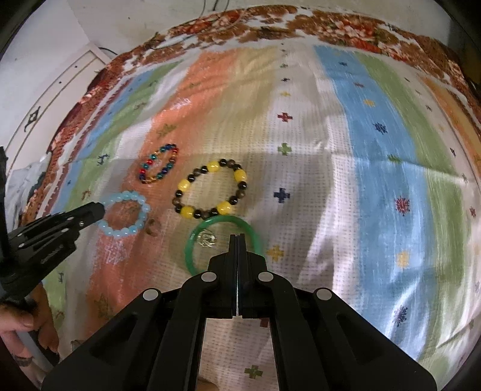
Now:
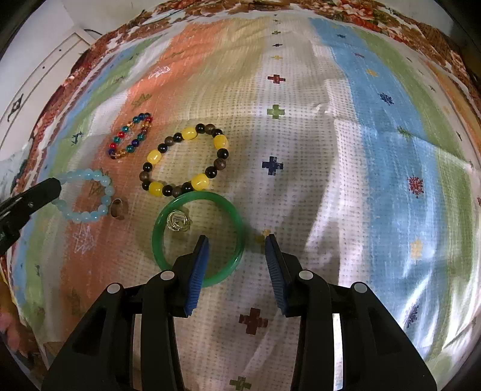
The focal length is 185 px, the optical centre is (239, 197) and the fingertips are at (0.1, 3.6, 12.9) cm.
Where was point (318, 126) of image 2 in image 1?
[319, 160]
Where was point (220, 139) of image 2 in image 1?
[240, 173]
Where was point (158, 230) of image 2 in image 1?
[189, 245]
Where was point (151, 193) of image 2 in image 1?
[182, 215]
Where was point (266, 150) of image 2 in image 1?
[276, 183]
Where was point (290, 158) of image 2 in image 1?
[295, 188]
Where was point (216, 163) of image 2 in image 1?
[237, 193]
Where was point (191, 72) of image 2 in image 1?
[209, 106]
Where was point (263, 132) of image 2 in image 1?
[274, 167]
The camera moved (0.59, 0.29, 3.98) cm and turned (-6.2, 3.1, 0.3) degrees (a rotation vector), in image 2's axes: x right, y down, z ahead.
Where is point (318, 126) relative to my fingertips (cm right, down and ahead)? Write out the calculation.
In image 1: (319, 160)
Lens distortion: too large to triangulate
Estimated depth: about 14.4 cm
Right of the camera: about 6.9 cm
Down from the camera: about -6.2 cm
From the fingertips = (right, down, depth) - fingertips = (6.9, -6.2, 14.4) - (0.1, 3.6, 12.9) = (6.8, -9.8, 1.5) cm
Would the fingertips close on that exact spot? no
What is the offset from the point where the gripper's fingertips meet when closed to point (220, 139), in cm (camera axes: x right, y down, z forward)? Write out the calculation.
In image 1: (240, 173)
Lens distortion: too large to triangulate
Estimated depth: about 14.9 cm
Right of the camera = (x - centre x) * depth / focal length = (220 - 239) * 14.9 / 185 = -1.5 cm
Down from the camera = (y - centre y) * depth / focal length = (139 - 197) * 14.9 / 185 = -4.7 cm
From the fingertips = (right, down, depth) - fingertips = (-1.5, -4.7, 14.9) - (0.1, 3.6, 12.9) = (-1.6, -8.3, 2.0) cm
Would the fingertips close on that exact spot? no
